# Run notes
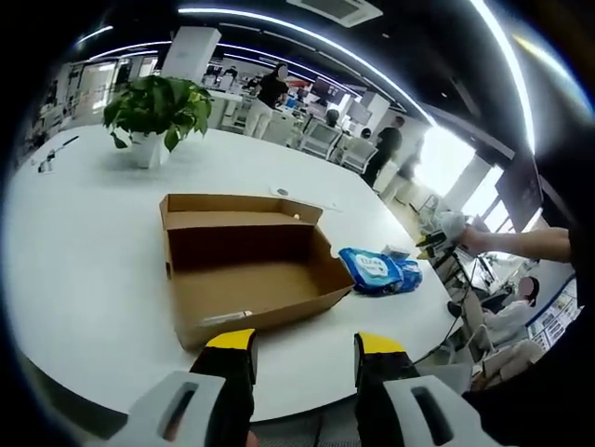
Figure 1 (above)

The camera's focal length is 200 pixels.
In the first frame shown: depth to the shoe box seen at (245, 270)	360 mm
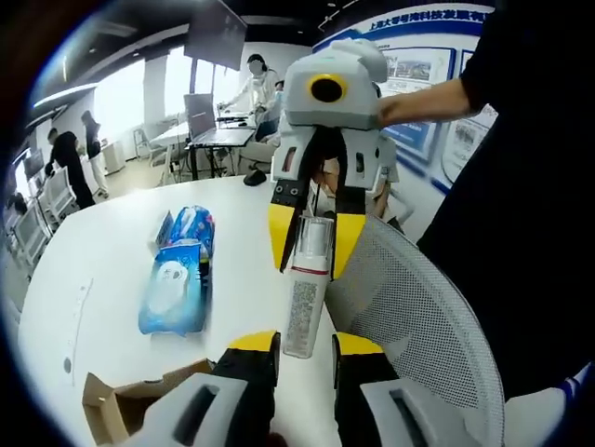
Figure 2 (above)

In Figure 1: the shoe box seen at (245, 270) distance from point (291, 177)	518 mm
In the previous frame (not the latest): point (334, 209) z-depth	715 mm
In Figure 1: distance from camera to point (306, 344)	304 mm
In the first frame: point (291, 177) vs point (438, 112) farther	point (438, 112)
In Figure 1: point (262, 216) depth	432 mm
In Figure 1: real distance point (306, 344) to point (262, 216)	284 mm
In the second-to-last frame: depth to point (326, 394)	247 mm
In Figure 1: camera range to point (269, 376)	239 mm
